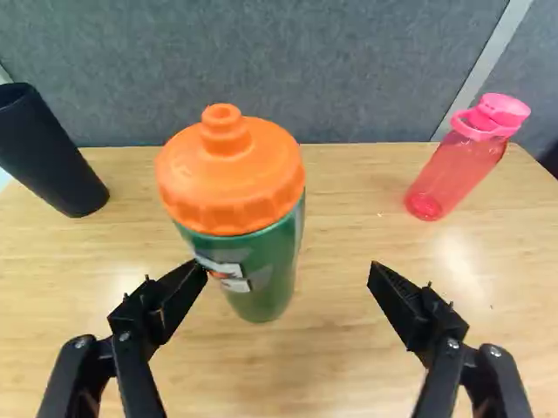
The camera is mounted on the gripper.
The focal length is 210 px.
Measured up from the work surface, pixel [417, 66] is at 0.135 m.
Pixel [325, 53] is 0.149 m above the work surface.
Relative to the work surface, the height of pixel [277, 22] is 0.186 m.
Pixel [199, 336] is 0.000 m above the work surface.
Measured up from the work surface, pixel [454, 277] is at 0.000 m.
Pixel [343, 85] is 0.101 m above the work surface.
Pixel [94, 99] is 0.082 m above the work surface.
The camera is 0.251 m above the work surface.
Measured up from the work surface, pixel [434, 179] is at 0.071 m.
